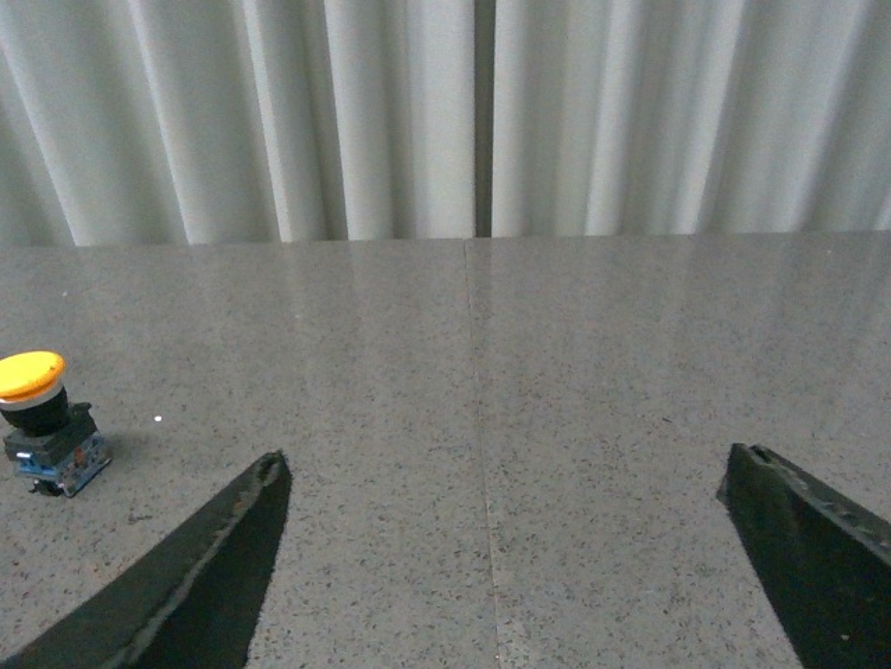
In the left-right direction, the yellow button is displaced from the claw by twenty-three centimetres to the left.
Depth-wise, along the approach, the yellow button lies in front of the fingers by seventeen centimetres.
